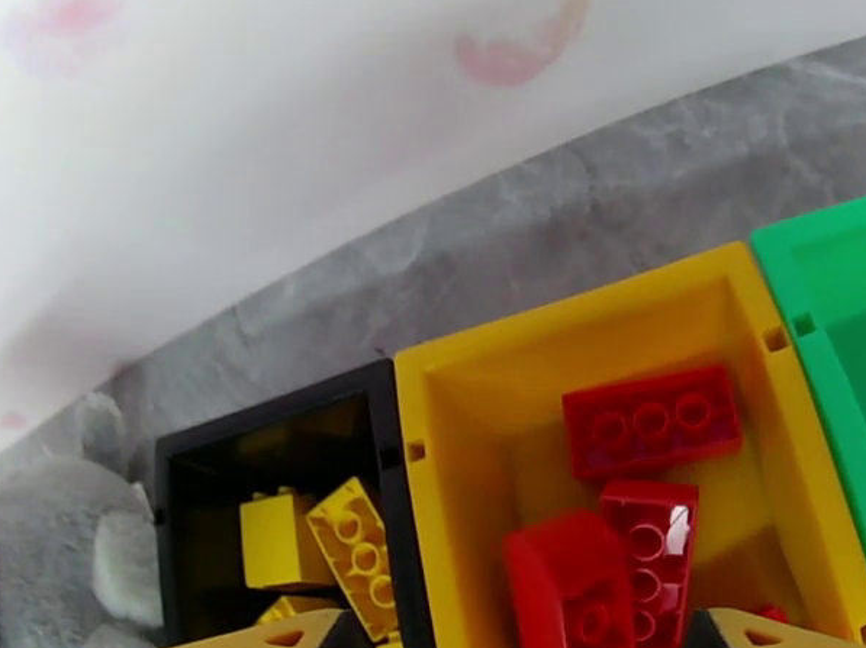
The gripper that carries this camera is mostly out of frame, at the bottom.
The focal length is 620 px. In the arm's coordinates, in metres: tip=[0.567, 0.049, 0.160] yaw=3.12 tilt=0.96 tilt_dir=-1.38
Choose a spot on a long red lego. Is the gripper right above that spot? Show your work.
Long red lego: at (649, 512)
Where the gripper would land: (614, 624)
Error right in the picture ≈ 0.011 m
Error up in the picture ≈ 0.036 m
Picture right, in the arm's axes = (cos(yaw), sin(yaw)) = (cos(3.12), sin(3.12)) = (-1.000, 0.022)
Picture up, in the arm's axes = (-sin(yaw), cos(yaw)) = (-0.022, -1.000)
Move = error right × picture right + error up × picture up = 0.011 × (-1.000, 0.022) + 0.036 × (-0.022, -1.000) = (-0.012, -0.036) m
Target = tip + move = (0.567, 0.049) + (-0.012, -0.036) = (0.555, 0.013) m
Distance to move = √((-0.012)² + (-0.036)²) = 0.038 m
Lined up (within 0.02 m)? 0.038 ≥ 0.02, so no
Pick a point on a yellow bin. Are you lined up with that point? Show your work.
Yellow bin: at (479, 393)
Where the gripper would land: (614, 624)
Error right in the picture ≈ -0.044 m
Error up in the picture ≈ 0.080 m
Picture right, in the arm's axes = (cos(yaw), sin(yaw)) = (cos(3.12), sin(3.12)) = (-1.000, 0.022)
Picture up, in the arm's axes = (-sin(yaw), cos(yaw)) = (-0.022, -1.000)
Move = error right × picture right + error up × picture up = -0.044 × (-1.000, 0.022) + 0.080 × (-0.022, -1.000) = (0.042, -0.081) m
Target = tip + move = (0.567, 0.049) + (0.042, -0.081) = (0.609, -0.032) m
Distance to move = √(0.042² + (-0.081)²) = 0.091 m
Lined up (within 0.02 m)? 0.091 ≥ 0.02, so no
